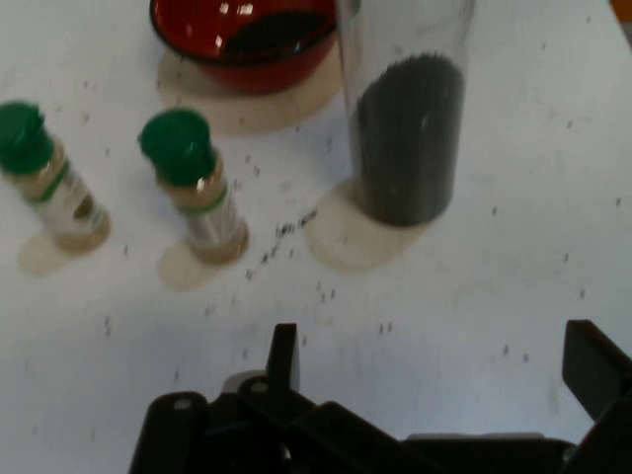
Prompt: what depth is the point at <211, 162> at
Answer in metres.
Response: Maybe 0.314 metres.

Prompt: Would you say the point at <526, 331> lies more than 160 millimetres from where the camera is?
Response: yes

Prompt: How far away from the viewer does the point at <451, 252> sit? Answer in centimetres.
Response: Somewhere near 36.0 centimetres.

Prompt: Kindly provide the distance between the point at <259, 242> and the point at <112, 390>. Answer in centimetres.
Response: The distance is about 12.2 centimetres.

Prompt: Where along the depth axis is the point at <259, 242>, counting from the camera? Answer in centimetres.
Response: Around 38.3 centimetres.

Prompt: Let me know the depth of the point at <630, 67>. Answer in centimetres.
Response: Approximately 42.1 centimetres.

